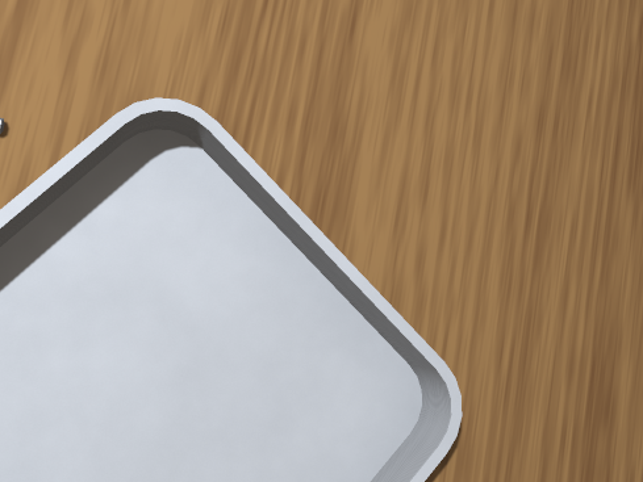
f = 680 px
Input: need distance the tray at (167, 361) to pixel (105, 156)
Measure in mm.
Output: Approximately 123 mm
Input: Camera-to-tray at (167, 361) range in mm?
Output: Approximately 391 mm
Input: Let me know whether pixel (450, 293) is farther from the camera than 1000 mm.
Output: Nope
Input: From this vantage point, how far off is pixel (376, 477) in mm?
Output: Approximately 417 mm
